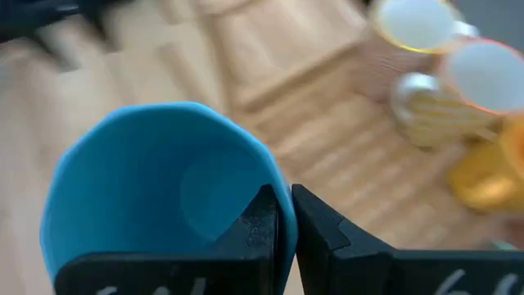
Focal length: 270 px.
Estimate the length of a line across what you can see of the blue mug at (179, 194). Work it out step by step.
Real size ≈ 7.6 cm
Opposite edges: (51, 187), (291, 201)
Size in pixels = √((291 - 51)² + (201 - 187)²) = 240 px
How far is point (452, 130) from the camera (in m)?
0.280
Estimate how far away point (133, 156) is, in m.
0.116
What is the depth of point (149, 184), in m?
0.130
